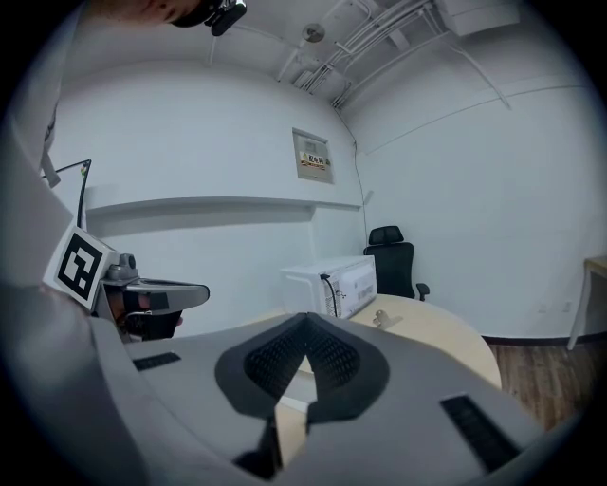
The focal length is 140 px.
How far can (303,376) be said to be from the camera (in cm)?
31.4

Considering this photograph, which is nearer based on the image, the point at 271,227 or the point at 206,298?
the point at 206,298

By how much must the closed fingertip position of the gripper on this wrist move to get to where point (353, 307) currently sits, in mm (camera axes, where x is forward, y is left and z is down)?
(488, -219, 235)

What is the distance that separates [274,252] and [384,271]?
43.63 inches

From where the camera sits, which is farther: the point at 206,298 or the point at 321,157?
the point at 321,157

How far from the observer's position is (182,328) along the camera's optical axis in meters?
0.675

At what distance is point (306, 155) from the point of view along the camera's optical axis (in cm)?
126.7

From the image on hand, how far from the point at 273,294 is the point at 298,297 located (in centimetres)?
56.9

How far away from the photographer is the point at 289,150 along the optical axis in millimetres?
1113

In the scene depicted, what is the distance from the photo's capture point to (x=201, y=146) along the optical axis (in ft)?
2.382

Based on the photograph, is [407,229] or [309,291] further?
[407,229]

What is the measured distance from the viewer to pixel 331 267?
0.582 metres

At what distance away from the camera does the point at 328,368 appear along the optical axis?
2.90 inches

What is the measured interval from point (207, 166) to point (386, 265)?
1.734 m

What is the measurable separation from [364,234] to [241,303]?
144.7cm

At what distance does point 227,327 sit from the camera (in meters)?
0.848

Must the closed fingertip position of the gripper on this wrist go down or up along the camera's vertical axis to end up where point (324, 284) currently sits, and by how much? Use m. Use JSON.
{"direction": "down", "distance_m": 0.096}

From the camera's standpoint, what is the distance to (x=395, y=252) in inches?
51.10

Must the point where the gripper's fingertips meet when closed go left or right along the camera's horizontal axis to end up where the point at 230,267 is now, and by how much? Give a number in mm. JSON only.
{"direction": "left", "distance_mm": 511}

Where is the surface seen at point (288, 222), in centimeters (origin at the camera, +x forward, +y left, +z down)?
(122.2, 14.7, -17.3)

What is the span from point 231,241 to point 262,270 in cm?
30.6

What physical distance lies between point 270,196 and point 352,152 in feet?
4.401

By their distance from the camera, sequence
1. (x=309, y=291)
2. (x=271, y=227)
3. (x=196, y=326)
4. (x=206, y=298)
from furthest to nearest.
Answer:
(x=271, y=227)
(x=196, y=326)
(x=309, y=291)
(x=206, y=298)

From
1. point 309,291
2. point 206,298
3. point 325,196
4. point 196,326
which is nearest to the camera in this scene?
point 206,298

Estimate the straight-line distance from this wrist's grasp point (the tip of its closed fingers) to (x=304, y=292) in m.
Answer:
0.462

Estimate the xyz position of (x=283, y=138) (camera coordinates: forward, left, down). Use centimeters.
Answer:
(108.4, 19.9, -91.3)

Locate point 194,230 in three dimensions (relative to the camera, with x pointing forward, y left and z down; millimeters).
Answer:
(808, 731, -83)
